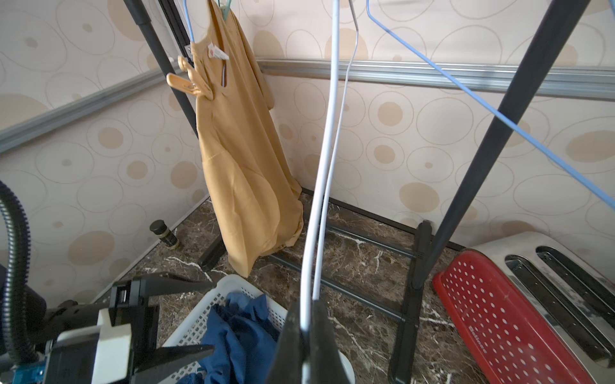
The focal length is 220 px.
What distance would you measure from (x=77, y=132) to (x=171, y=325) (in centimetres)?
52.7

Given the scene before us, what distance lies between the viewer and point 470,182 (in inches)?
11.18

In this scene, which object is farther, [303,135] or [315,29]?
[303,135]

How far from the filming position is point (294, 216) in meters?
0.667

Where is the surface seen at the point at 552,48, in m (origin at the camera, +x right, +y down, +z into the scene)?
(0.203, -0.110, 0.177)

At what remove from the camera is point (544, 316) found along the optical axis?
0.314m

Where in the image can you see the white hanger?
(324, 166)

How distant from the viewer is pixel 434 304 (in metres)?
0.516

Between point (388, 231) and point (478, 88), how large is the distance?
1.340 feet

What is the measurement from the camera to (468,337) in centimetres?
44.1

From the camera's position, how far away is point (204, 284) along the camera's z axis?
279mm

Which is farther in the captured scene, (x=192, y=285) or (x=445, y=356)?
(x=445, y=356)

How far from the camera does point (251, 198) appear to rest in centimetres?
33.1

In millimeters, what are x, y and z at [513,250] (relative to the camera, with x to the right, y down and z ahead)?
(373, 100, 387)

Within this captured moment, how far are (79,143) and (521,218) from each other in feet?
3.645

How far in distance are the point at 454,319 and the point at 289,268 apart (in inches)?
15.81

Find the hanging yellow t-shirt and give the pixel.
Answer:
(245, 166)

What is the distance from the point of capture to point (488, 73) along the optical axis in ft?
1.156

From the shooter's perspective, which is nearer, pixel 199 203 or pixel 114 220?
pixel 114 220
